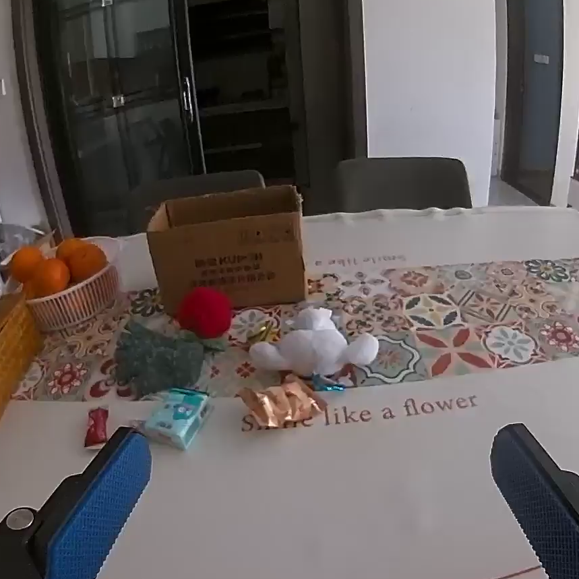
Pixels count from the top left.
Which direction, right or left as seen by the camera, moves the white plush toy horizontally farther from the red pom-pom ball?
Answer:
Right.
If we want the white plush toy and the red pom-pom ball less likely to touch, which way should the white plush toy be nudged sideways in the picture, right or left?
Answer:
Right.
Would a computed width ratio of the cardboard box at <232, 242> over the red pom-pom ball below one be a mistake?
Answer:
Yes.
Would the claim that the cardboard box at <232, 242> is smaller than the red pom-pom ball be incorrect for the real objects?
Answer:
Yes.
